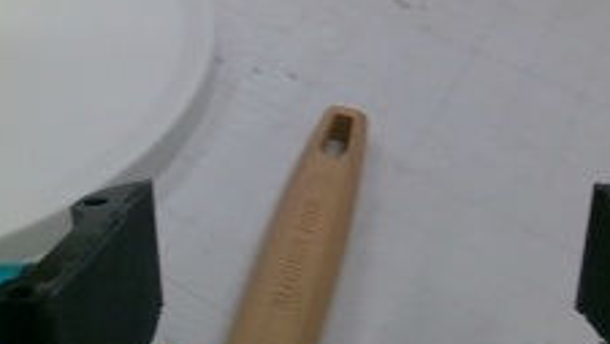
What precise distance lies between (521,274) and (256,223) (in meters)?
0.086

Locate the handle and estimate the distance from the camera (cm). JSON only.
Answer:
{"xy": [291, 277], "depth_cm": 15.6}

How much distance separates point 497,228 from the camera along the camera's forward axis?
0.195 metres

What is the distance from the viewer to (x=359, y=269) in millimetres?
181

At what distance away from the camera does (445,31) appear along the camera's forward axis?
263mm

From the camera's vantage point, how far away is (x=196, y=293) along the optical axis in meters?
0.171

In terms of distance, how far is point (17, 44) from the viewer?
21.6 cm

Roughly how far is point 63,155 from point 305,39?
0.111 m

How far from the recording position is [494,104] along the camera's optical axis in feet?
0.770

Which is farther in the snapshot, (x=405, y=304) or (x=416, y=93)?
(x=416, y=93)

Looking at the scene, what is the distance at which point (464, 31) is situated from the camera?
0.264 metres

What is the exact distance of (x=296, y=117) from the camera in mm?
220

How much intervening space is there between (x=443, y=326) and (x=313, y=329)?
0.145ft

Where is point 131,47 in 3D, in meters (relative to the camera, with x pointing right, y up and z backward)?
(-0.065, 0.046, -0.222)

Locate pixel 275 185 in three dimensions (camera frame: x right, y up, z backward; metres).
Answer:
(-0.010, -0.005, -0.199)

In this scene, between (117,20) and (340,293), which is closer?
(340,293)

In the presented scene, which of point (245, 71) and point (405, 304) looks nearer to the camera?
point (405, 304)

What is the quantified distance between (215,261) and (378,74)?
10.7cm
